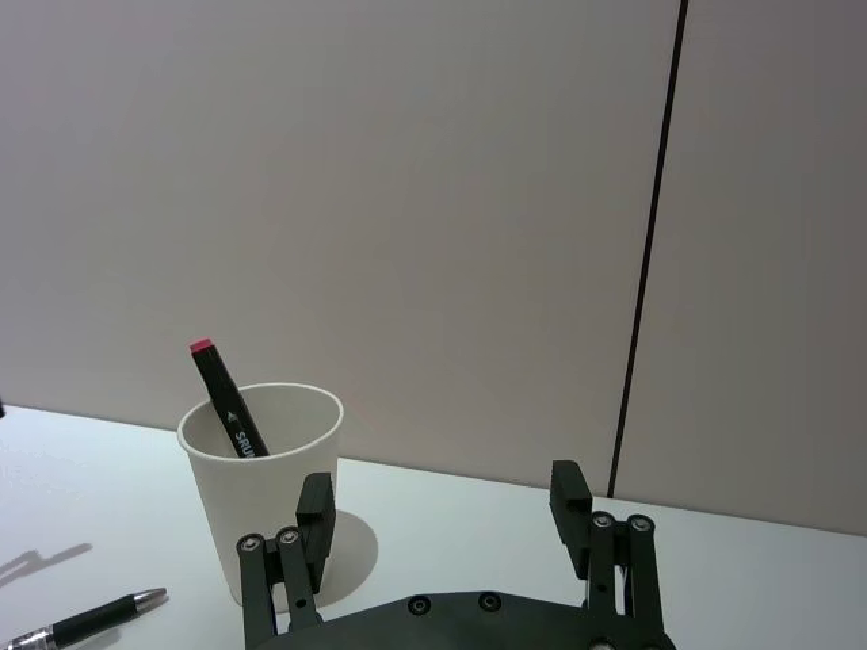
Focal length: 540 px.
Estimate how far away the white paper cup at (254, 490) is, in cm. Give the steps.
Real size ≈ 7.4 cm
Endpoints: (204, 507), (336, 463)
Size in pixels = √((336 − 204)² + (507 − 463)²) = 139 px
Distance from the camera = focal length × real size ÷ size in pixels = 540 × 7.4 ÷ 139 = 28.7 cm
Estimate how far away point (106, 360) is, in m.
0.504
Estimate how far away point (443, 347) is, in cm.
41.1
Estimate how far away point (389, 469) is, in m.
0.455
